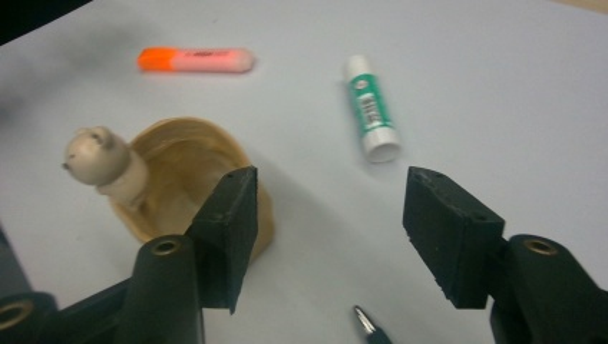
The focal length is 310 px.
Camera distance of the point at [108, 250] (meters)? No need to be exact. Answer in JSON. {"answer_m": 0.22}
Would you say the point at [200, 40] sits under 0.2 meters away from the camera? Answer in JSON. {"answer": false}
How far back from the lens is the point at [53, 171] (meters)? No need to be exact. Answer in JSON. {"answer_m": 0.27}
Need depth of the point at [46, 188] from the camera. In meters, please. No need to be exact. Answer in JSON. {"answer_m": 0.26}
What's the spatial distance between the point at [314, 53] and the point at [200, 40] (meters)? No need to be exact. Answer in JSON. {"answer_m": 0.13}
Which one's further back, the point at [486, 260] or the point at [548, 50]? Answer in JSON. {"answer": "point at [548, 50]"}
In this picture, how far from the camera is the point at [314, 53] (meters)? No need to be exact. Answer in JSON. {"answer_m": 0.31}
